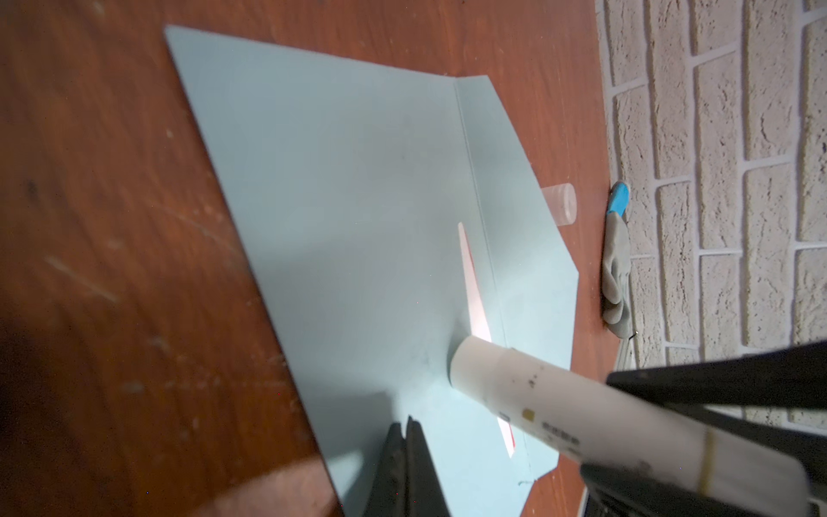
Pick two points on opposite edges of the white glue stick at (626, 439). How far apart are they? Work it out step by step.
True span ≈ 1.9 cm
Opposite edges: (616, 468), (642, 400)
Span in the image = √((642 − 616)² + (468 − 400)²) = 73 px
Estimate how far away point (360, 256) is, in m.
0.092
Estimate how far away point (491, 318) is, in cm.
15.2
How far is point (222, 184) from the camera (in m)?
0.065
